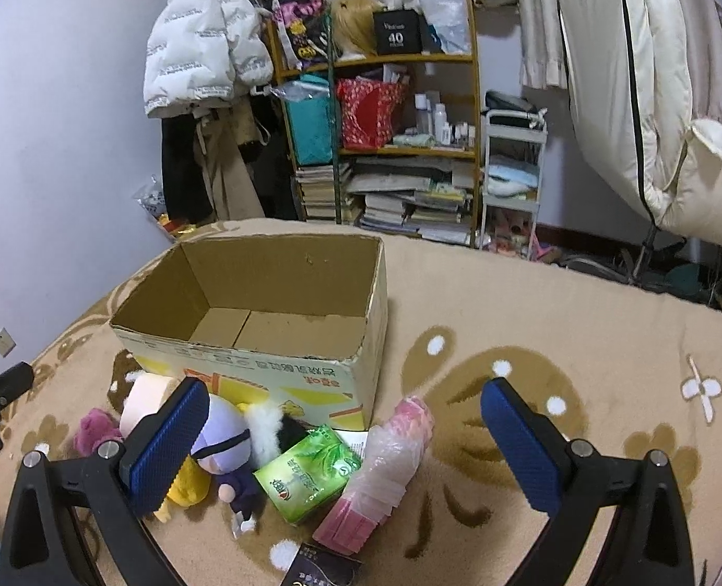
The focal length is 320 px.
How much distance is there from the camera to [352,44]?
854mm

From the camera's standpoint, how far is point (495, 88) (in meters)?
0.956

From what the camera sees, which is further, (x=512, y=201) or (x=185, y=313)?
(x=512, y=201)

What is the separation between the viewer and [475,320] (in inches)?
14.18

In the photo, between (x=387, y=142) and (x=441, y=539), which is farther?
(x=387, y=142)

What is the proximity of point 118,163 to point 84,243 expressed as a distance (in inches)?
13.91

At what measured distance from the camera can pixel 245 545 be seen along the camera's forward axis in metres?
0.187

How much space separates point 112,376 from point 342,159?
3.363 ft

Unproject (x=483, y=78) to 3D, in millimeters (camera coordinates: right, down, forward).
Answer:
(472, -802, 951)

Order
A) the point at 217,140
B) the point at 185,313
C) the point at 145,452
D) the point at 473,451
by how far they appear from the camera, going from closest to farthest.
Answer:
1. the point at 145,452
2. the point at 473,451
3. the point at 185,313
4. the point at 217,140

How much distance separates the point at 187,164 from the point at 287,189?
44.4 cm

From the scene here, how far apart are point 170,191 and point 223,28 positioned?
25.47 inches

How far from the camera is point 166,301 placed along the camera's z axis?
32.2 centimetres

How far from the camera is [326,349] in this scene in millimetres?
341

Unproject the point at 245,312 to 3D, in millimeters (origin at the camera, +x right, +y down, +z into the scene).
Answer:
(-148, 25, 392)

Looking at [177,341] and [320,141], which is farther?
[320,141]

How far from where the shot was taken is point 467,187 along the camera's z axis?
1059 mm

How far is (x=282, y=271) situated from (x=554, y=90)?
120.5cm

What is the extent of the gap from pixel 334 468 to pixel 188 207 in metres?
1.195

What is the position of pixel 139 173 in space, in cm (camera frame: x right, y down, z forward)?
(-93.1, -50.3, 105.3)

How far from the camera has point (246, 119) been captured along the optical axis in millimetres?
1054

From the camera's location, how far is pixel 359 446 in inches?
9.91

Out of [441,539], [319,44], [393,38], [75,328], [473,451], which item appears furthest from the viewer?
[319,44]
